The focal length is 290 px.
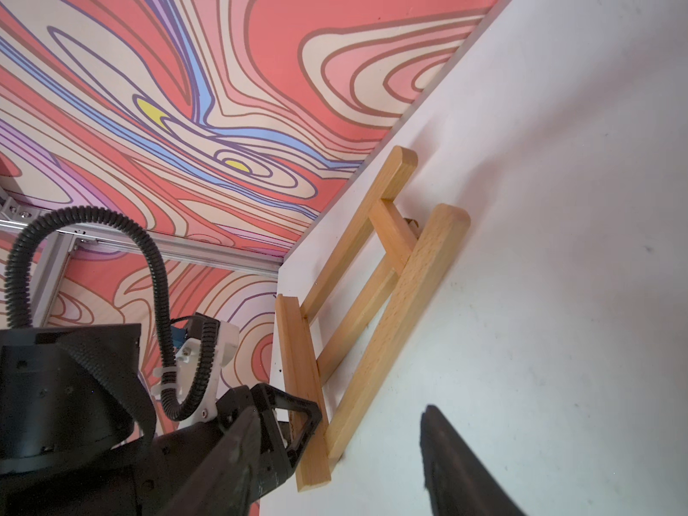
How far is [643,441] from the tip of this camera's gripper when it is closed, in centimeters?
10.9

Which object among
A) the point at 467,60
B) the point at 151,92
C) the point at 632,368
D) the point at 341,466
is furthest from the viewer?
the point at 151,92

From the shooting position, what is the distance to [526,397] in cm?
14.2

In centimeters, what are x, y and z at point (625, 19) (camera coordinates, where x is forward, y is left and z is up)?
(13.3, -12.8, 10.2)

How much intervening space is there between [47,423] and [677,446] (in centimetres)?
25.5

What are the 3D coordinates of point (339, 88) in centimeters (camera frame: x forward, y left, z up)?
(29.6, 0.5, 16.2)

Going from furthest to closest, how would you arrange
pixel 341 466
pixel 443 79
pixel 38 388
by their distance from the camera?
pixel 341 466, pixel 443 79, pixel 38 388

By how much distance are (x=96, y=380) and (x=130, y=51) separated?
276 millimetres

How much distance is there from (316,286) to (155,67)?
260 mm

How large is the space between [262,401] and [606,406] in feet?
0.705

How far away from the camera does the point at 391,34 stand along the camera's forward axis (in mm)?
251

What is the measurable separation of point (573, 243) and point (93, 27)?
39.0 cm

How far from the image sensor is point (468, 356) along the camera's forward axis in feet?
0.574

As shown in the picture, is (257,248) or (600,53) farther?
(257,248)

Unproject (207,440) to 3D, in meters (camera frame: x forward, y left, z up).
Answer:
(0.206, 0.098, -0.122)

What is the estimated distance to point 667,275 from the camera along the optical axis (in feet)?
0.351

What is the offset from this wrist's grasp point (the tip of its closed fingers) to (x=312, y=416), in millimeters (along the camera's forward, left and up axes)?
(169, 29, -85)

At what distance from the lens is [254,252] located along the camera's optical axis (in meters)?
0.644

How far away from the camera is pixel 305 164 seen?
0.393 meters

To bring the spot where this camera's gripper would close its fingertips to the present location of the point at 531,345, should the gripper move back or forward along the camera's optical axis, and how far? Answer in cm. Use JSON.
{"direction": "forward", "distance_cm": 4.9}

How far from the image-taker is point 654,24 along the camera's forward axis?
12.3 cm

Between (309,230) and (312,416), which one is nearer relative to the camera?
(312,416)

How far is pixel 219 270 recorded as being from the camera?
62.9 centimetres

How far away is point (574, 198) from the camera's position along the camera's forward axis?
0.454ft

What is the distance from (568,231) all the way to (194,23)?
0.314m

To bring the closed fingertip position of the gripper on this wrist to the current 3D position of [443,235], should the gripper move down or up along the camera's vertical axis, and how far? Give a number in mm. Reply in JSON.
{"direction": "up", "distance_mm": 63}

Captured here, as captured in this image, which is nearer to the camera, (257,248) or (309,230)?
(309,230)
